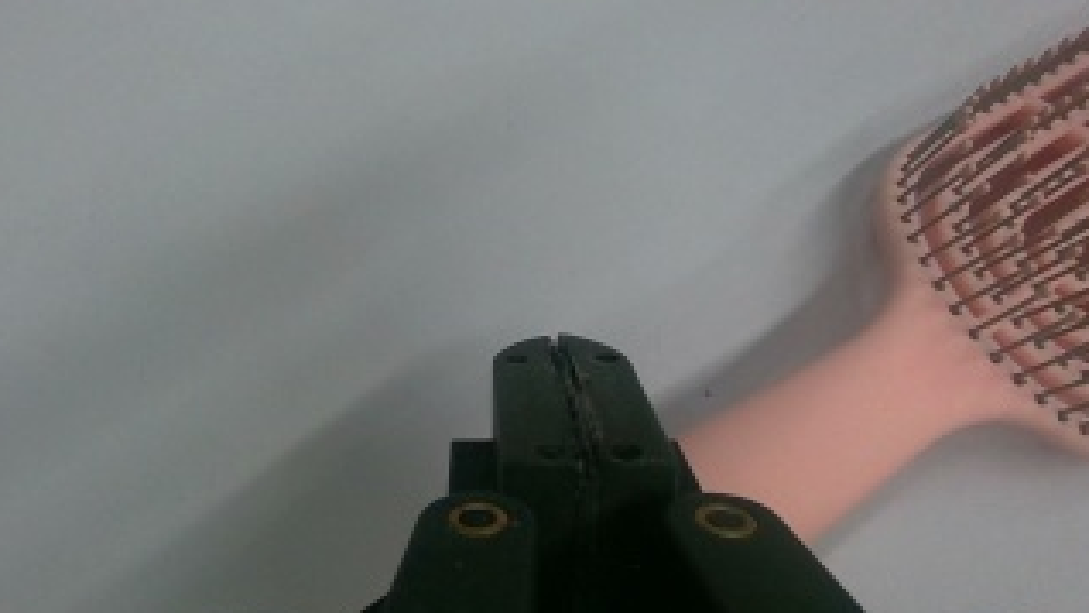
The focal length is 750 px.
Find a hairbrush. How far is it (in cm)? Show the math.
Position in the image: (1042, 327)
Opposite edges: (912, 141), (1078, 449)
Size in pixels = sqrt((1078 - 912)**2 + (449 - 141)**2) = 350 px
Actual size ~ 6.8 cm
Depth = focal length * actual size / size in pixels = 750 * 6.8 / 350 = 14.6 cm
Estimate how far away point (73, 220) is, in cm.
14.7
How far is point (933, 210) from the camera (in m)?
0.148
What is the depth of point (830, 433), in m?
0.129
